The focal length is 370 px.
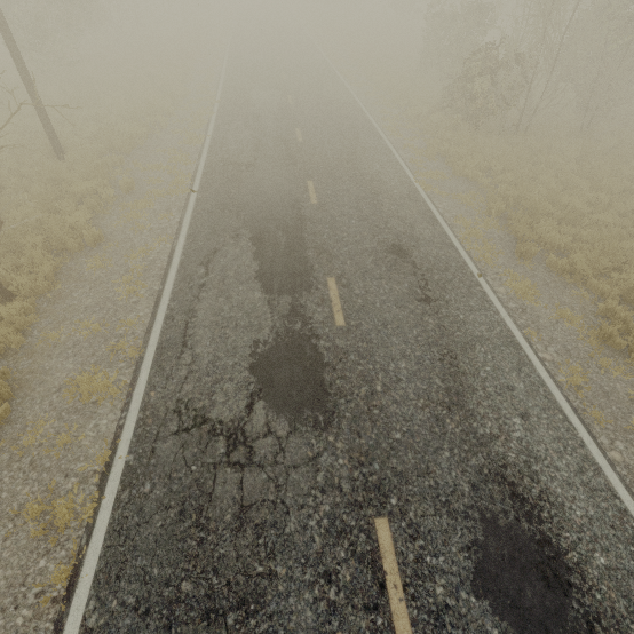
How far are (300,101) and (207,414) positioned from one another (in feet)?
57.2

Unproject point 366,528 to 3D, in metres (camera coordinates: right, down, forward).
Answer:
(0.64, 2.73, 4.82)

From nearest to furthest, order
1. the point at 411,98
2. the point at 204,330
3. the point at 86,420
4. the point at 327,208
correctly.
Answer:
the point at 86,420, the point at 204,330, the point at 327,208, the point at 411,98

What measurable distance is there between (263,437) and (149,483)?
1681mm

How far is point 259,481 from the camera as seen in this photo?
5179 millimetres

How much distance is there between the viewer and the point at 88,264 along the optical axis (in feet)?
28.3

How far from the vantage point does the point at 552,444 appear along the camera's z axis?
5.88m

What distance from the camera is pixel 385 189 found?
11.8 metres

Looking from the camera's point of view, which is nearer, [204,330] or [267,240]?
[204,330]

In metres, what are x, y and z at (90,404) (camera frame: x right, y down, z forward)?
(-3.82, 1.47, 6.15)

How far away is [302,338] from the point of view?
23.2 feet

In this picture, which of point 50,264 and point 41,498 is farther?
point 50,264

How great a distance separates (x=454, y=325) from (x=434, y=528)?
3.95m

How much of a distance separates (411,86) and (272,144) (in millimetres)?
12690

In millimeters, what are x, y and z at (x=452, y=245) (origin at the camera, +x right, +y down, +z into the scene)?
(3600, -1913, 9777)

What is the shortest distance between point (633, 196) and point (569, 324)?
8422 millimetres

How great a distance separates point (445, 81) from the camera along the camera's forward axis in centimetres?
2126

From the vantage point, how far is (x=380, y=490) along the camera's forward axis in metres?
5.16

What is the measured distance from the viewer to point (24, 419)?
591 cm

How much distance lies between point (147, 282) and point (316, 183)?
6215 millimetres

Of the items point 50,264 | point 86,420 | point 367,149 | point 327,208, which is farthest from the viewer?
point 367,149

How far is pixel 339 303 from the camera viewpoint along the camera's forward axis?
7779 mm
